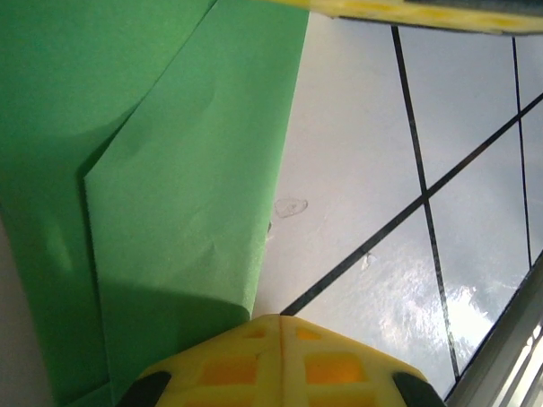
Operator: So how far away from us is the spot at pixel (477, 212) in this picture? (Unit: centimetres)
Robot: 16.8 centimetres or so.
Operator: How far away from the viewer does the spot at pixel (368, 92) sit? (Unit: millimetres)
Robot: Estimated at 112 millimetres.
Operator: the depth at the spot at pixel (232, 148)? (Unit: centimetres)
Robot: Approximately 8.2 centimetres.
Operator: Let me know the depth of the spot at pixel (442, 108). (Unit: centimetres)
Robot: The spot at pixel (442, 108) sits about 14.1 centimetres away.
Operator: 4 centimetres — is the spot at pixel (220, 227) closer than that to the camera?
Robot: No
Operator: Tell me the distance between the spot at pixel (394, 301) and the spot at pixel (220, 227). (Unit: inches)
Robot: About 3.2 inches.
